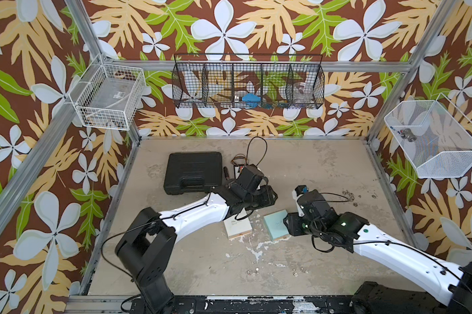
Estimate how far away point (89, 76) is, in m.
0.857
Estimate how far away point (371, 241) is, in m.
0.524
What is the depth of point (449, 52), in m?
0.805
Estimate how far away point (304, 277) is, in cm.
82.7
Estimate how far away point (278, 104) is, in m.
0.968
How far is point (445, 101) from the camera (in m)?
0.800
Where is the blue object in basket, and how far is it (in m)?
(252, 100), 0.965 m
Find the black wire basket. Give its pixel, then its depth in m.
(210, 81), 1.007 m
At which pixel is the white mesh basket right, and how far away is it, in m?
(439, 141), 0.833 m
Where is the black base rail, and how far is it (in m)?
(339, 309), 0.760 m
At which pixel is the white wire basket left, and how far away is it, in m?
(107, 96), 0.861 m
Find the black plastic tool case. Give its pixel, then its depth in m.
(186, 171), 1.035 m
